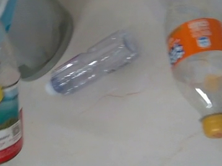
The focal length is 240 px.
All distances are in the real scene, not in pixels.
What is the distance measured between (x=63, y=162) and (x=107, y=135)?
0.308 ft

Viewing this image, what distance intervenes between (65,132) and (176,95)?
202 mm

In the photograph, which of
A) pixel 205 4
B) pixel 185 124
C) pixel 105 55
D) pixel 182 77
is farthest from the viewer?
pixel 105 55

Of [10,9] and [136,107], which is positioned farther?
[10,9]

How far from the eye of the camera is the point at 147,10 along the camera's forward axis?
1.502 feet

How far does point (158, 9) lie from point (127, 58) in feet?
0.357

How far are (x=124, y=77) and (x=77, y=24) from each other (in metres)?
0.220

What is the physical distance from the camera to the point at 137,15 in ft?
1.534

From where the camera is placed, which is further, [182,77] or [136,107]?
[136,107]

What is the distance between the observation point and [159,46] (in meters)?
0.407

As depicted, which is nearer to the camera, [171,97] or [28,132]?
[171,97]

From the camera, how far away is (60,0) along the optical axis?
664 mm

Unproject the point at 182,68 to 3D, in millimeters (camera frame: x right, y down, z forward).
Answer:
(81, -16, 296)

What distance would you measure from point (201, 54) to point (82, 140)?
0.749 ft

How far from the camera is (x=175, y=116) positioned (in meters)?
0.338

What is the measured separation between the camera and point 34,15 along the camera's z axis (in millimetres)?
468

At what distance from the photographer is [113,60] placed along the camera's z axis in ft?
1.348

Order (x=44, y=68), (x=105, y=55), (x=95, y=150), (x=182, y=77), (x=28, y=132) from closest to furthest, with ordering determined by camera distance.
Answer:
(x=182, y=77) → (x=95, y=150) → (x=105, y=55) → (x=28, y=132) → (x=44, y=68)

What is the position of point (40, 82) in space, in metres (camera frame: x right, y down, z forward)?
(-0.162, -0.001, 0.545)

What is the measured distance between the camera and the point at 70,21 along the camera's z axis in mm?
565

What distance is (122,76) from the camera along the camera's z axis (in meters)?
0.420

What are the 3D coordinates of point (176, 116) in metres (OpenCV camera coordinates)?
(0.086, 0.045, 0.338)

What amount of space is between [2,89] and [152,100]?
0.737ft
